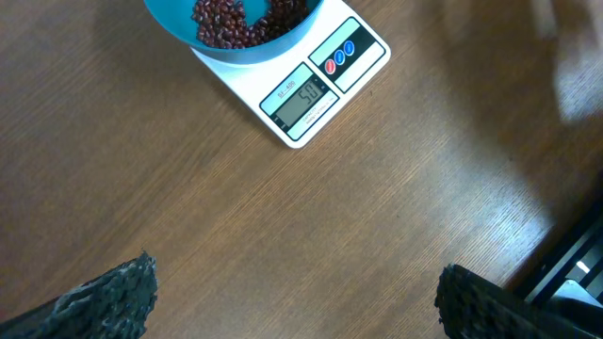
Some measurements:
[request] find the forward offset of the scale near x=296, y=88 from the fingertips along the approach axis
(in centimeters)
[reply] Roughly 25.6 cm.
